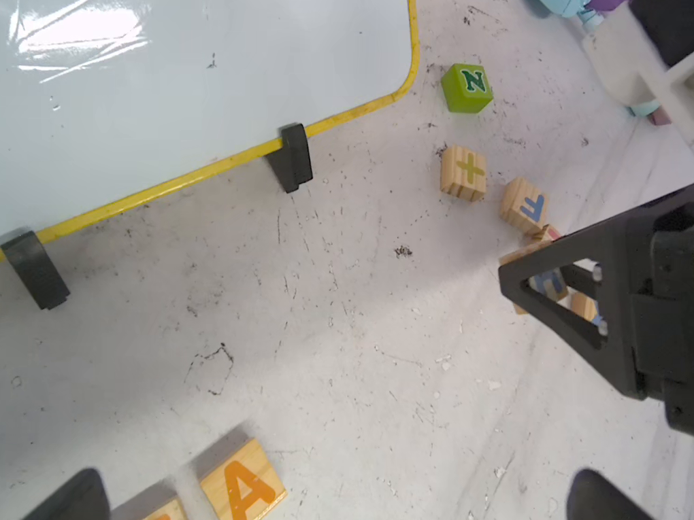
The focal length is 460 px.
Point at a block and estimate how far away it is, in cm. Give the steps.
Position in the image: (243, 487)
Edges: (223, 464), (264, 515)
Span in pixels = √((264 - 223)² + (515 - 464)²) = 65 px
Real span ≈ 2.9 cm
Distance from the camera = focal length × real span / span in pixels = 460 × 2.9 / 65 = 20.5 cm
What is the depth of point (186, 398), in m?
0.23
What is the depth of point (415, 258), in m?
0.30
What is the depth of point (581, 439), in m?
0.31
